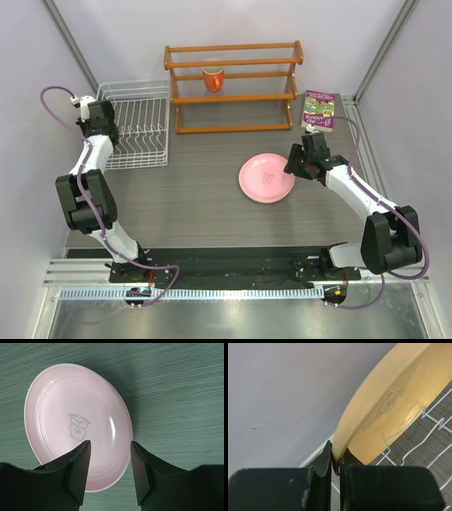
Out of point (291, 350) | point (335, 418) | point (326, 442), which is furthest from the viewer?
point (326, 442)

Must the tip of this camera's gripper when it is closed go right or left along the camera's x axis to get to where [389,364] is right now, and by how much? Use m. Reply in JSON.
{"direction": "right", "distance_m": 0.032}

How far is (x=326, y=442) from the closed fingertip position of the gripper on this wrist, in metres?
0.202

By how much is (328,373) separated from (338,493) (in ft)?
0.796

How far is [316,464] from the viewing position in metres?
0.085

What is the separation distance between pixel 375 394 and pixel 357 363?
0.178 meters

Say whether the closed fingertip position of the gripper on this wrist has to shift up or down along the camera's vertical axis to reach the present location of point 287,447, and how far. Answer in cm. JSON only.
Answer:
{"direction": "down", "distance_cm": 2.4}

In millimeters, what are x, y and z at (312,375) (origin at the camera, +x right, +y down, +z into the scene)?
(-39, -73, 192)

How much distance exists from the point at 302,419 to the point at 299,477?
0.225 metres

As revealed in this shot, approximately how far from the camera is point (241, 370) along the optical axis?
0.435 feet

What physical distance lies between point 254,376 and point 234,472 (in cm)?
18.7

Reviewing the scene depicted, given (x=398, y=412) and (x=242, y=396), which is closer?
(x=242, y=396)

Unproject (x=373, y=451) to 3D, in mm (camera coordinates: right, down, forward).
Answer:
(51, 37, 213)

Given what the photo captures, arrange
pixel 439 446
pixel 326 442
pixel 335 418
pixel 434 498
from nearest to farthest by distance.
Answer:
pixel 434 498
pixel 439 446
pixel 335 418
pixel 326 442

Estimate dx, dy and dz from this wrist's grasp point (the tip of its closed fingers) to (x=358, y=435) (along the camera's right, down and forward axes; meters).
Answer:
(0.025, -0.009, 0.015)

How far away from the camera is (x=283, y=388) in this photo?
17.7 cm

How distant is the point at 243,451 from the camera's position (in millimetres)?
213

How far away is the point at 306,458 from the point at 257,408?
21.3 centimetres

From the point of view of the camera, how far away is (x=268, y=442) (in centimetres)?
23.6

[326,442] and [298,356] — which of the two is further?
[326,442]

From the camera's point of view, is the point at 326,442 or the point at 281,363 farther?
the point at 326,442

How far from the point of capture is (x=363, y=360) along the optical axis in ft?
0.774

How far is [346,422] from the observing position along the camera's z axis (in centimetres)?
9.5

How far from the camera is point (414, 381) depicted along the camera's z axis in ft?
0.509

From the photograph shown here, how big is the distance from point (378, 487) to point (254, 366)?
0.161 meters

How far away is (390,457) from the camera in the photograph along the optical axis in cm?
27.3

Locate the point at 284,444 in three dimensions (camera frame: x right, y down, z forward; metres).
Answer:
(-0.110, 0.033, 0.269)
